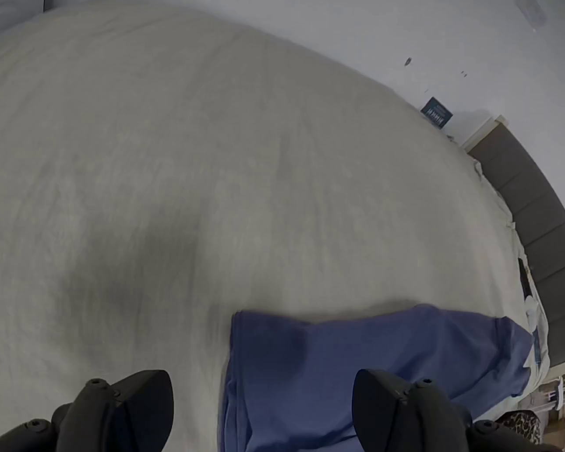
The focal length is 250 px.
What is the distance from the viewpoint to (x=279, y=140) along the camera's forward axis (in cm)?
30.0

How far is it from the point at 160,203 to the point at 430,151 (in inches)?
28.77

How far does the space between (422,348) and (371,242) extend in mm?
133

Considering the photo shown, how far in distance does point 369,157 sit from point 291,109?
146mm

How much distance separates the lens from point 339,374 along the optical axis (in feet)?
0.55

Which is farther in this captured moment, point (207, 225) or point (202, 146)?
point (202, 146)

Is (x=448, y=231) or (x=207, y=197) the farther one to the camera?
(x=448, y=231)

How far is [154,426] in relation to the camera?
0.214 ft

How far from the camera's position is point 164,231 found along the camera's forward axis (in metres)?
0.17

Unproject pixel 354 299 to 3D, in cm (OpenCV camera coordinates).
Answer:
(6.8, 6.7, 21.9)

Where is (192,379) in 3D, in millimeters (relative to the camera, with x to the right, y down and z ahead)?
(-55, 94, 126)

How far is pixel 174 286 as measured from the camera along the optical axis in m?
0.15

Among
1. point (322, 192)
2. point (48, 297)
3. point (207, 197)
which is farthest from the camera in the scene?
point (322, 192)

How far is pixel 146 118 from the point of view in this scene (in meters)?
0.23

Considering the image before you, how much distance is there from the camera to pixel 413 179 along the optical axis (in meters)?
0.44

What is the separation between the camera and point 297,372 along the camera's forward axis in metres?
0.15

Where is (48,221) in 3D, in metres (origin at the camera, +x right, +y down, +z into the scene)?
(-0.176, -0.011, 0.132)

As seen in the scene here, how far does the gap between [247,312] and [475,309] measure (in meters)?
0.42

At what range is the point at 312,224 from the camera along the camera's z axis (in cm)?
24.6

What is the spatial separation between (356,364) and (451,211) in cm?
45.8

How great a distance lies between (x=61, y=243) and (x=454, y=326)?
41.9 cm

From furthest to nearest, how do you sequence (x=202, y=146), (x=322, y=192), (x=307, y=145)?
(x=307, y=145), (x=322, y=192), (x=202, y=146)

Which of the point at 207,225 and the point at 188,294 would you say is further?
the point at 207,225
